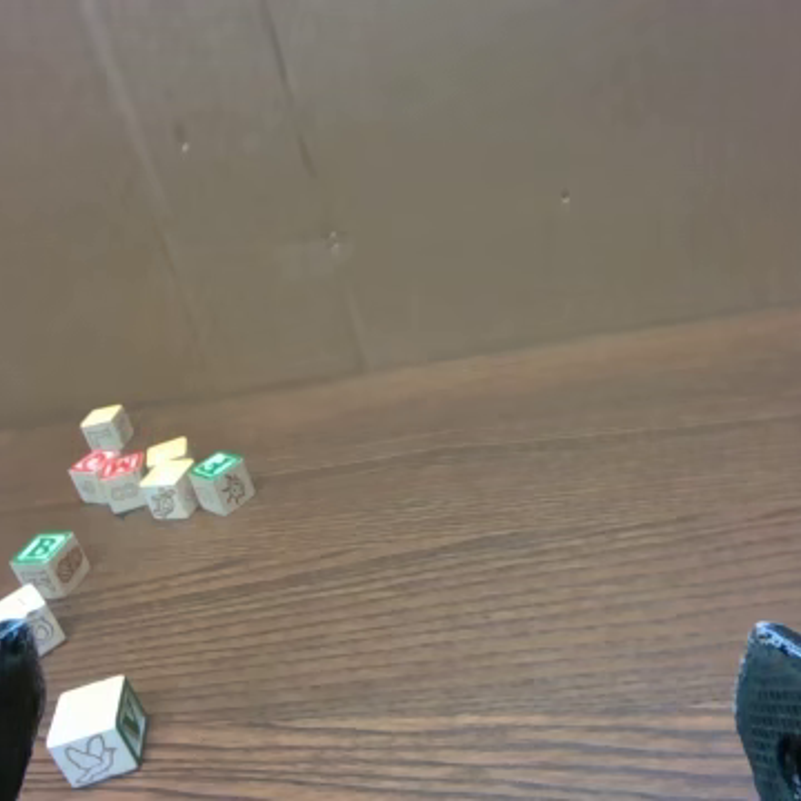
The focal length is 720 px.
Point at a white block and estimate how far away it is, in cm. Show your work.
Position in the image: (96, 724)
Edge pixels: (47, 748), (144, 716)
Size in pixels = √((144 - 47)² + (748 - 716)²) = 102 px
Physical size ≈ 4.2 cm
Distance from the camera = focal length × physical size / size in pixels = 720 × 4.2 / 102 = 29.6 cm
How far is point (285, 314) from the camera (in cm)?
63.9
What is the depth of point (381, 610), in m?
0.372
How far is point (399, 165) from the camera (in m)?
0.562
